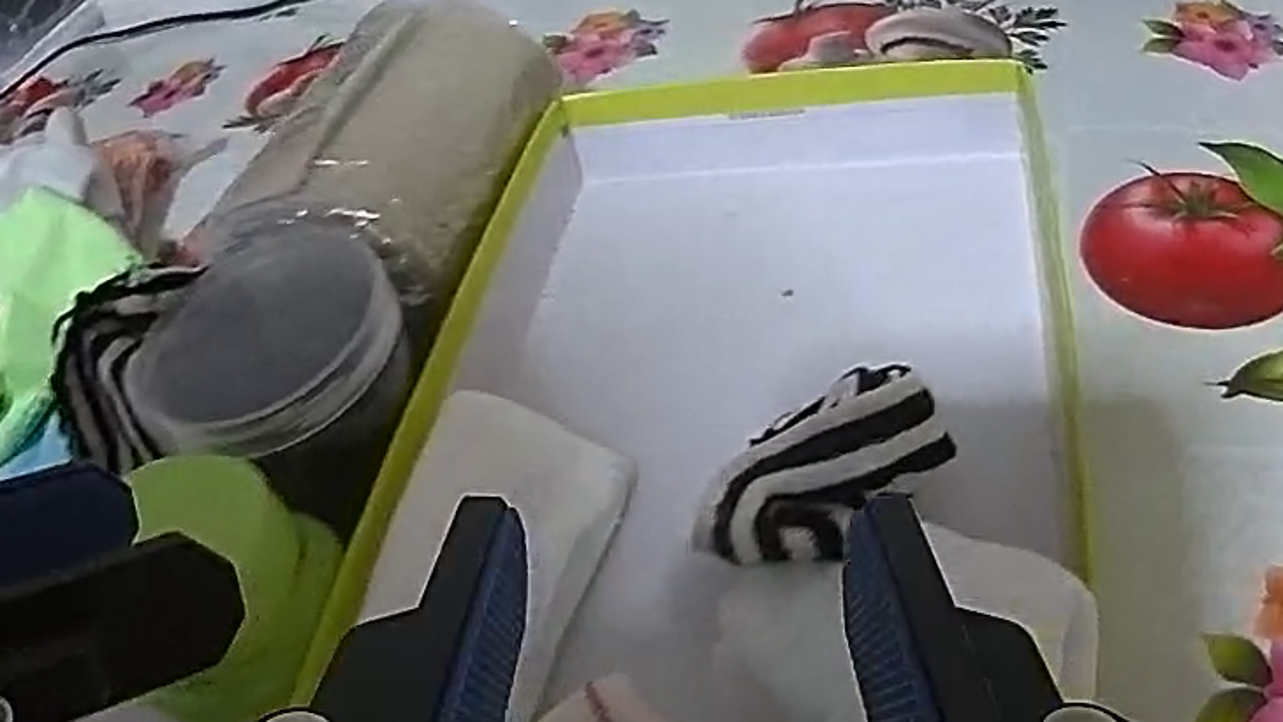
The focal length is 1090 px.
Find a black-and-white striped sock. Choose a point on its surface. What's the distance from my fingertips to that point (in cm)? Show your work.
Where the fingertips would meet: at (683, 556), depth ≈ 12.9 cm
Black-and-white striped sock: at (784, 502), depth ≈ 18.5 cm
Forward = object depth − fingertip depth = 18.5 − 12.9 = 5.6 cm
Right of the fingertips ≈ 1.8 cm
Down from the fingertips ≈ 0.6 cm
Straight-line distance = √(forward² + right² + down²) = √(5.6² + 1.8² + 0.6²) = 5.9 cm
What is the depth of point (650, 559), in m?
0.25
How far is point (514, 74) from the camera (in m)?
0.34
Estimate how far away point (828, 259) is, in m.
0.31
